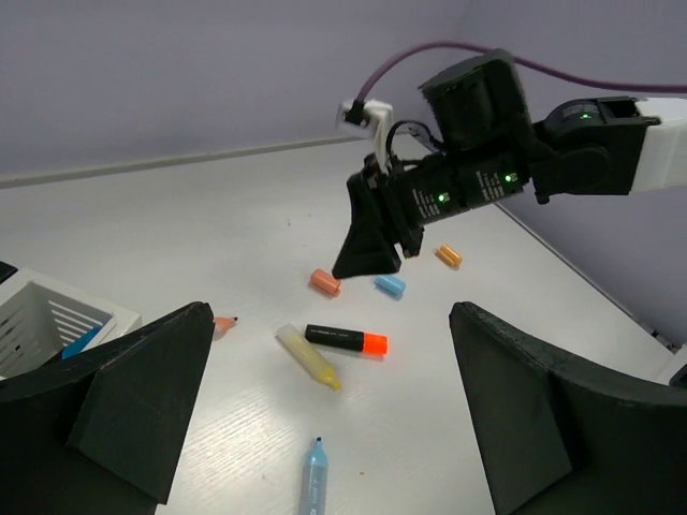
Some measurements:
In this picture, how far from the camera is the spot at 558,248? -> The spot at 558,248 has a depth from the camera of 866 mm.
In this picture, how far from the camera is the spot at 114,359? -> The spot at 114,359 has a depth from the camera of 92 mm.
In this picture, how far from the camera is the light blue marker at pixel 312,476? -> The light blue marker at pixel 312,476 has a depth from the camera of 402 mm.
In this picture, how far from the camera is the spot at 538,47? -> The spot at 538,47 has a depth from the camera of 795 mm.
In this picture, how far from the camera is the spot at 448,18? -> The spot at 448,18 has a depth from the camera of 882 mm.
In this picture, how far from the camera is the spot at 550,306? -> The spot at 550,306 has a depth from the camera of 699 mm.
